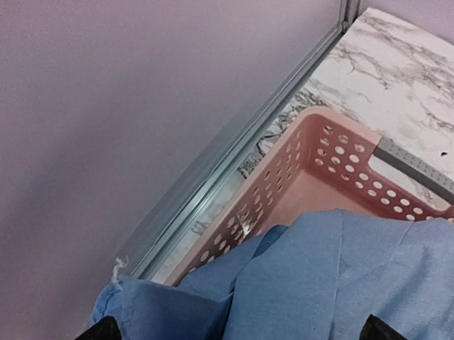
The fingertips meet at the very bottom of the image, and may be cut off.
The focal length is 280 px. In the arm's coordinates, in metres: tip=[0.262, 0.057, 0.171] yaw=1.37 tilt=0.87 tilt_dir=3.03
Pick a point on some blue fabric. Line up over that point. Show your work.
Blue fabric: at (267, 320)
Going straight down, the gripper lands at: (248, 332)
Offset right in the image ≈ 0.009 m
Offset up in the image ≈ 0.006 m
Image right, in the arm's axes = (cos(yaw), sin(yaw)) = (cos(1.37), sin(1.37)) = (0.199, 0.980)
Image up, in the arm's axes = (-sin(yaw), cos(yaw)) = (-0.980, 0.199)
Move = offset right · image right + offset up · image up = 0.009 · (0.199, 0.980) + 0.006 · (-0.980, 0.199) = (-0.004, 0.010) m
Target = tip + move = (0.262, 0.057) + (-0.004, 0.010) = (0.258, 0.067) m
Distance to move = √((-0.004)² + 0.010²) = 0.011 m
Lined up to begin with (within 0.02 m)? 0.011 < 0.02, so yes
